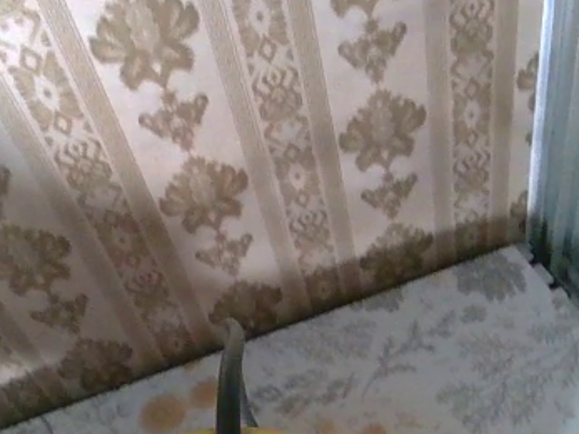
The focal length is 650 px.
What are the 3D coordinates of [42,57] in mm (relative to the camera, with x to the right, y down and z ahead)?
(-148, -96, 377)

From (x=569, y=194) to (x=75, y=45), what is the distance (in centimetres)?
41.0

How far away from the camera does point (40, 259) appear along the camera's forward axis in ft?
1.545

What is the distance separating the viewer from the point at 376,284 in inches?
23.91

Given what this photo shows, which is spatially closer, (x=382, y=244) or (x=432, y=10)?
(x=432, y=10)

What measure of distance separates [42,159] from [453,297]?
35.6cm

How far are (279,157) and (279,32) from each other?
98 millimetres

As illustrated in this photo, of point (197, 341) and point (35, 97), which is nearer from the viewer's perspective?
point (35, 97)

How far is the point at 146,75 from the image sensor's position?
1.331 feet

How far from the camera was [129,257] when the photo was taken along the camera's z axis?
0.497m

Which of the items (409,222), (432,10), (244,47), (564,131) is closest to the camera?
(244,47)

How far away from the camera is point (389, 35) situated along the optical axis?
0.446m

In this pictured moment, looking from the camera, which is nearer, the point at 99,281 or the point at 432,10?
the point at 432,10

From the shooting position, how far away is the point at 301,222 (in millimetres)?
530

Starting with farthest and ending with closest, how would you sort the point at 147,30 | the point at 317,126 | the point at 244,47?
1. the point at 317,126
2. the point at 244,47
3. the point at 147,30

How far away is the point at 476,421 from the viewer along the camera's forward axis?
1.615 ft

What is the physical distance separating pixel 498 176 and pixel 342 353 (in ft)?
0.647

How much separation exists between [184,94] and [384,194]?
19.5 cm

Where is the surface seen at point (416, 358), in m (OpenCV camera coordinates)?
(0.101, 0.113, 0.538)

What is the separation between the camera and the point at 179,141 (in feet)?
1.459

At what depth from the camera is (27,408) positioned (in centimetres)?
56.8

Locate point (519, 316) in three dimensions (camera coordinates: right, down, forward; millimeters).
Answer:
(185, 80, 549)

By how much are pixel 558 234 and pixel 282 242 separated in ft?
0.801
